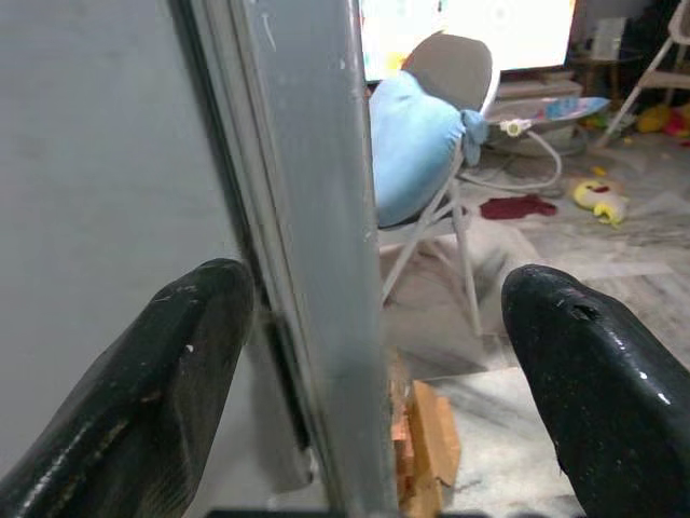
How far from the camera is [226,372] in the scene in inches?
3.29

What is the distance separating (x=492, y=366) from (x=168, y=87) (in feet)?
3.748

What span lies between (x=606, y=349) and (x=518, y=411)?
1061 millimetres

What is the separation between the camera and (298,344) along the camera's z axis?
14.8cm

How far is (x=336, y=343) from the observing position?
0.153 metres

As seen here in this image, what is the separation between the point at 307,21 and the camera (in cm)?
9.8

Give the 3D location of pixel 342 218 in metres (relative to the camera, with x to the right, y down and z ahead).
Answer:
(-0.002, -0.011, 0.127)

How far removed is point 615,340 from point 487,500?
94.2 cm

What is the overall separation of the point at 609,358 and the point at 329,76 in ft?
0.274

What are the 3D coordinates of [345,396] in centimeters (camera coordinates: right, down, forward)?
(-0.2, 5.4, 17.1)

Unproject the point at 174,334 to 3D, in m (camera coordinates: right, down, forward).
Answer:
(-0.027, 0.012, 0.067)

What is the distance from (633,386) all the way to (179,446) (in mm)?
66

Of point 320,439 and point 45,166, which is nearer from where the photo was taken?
point 45,166

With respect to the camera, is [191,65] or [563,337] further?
[191,65]

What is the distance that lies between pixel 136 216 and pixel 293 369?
0.074m

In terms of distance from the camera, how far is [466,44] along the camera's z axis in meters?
0.928

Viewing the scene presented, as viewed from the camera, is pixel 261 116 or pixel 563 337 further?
pixel 261 116

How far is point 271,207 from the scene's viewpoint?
0.118 metres

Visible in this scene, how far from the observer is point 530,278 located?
0.318ft

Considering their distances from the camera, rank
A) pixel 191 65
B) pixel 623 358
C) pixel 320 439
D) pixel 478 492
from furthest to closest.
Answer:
pixel 478 492
pixel 320 439
pixel 191 65
pixel 623 358

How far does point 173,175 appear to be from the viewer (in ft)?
0.371

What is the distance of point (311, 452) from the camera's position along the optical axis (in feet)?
0.610

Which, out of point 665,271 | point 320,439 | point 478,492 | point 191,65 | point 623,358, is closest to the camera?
point 623,358
